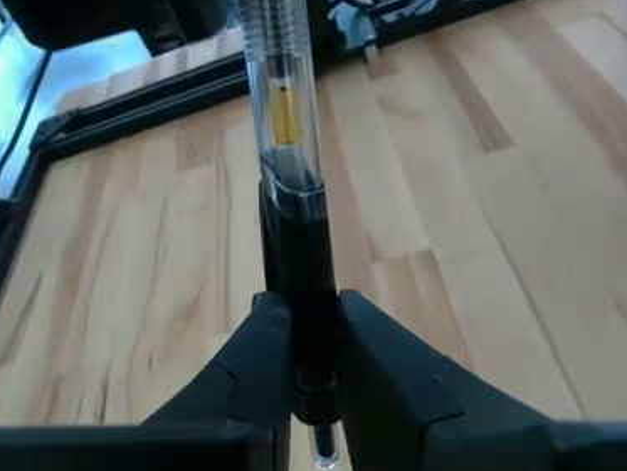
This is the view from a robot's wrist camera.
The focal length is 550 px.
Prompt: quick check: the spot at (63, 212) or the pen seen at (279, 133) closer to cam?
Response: The pen seen at (279, 133)

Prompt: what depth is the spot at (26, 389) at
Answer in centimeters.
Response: 41.6 cm

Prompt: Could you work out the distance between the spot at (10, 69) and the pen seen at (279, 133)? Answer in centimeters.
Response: 415.8 cm

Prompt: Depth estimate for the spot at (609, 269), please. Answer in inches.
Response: 13.8 in

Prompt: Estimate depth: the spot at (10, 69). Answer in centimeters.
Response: 351.7 cm

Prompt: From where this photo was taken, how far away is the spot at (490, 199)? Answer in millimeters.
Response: 415 mm

